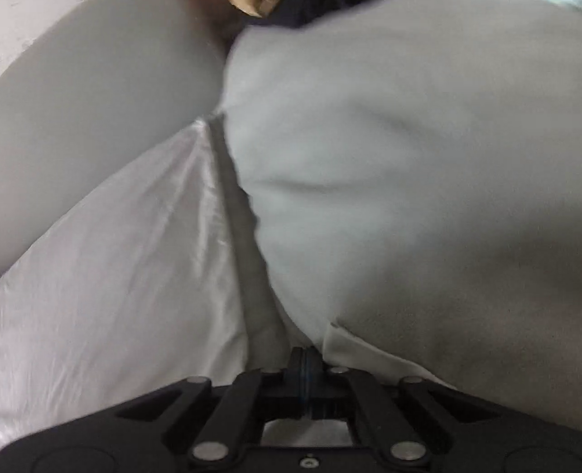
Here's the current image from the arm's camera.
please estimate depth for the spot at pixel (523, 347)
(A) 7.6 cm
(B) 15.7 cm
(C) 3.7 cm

(A)

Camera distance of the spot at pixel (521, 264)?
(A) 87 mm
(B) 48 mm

(A)

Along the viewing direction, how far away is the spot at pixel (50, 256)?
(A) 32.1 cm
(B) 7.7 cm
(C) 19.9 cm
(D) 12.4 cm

(A)

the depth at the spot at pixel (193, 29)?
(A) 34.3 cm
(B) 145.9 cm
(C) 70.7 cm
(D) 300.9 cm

(A)

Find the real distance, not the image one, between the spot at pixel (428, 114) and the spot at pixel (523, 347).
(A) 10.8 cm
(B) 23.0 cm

(A)

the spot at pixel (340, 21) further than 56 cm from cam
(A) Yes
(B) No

(B)

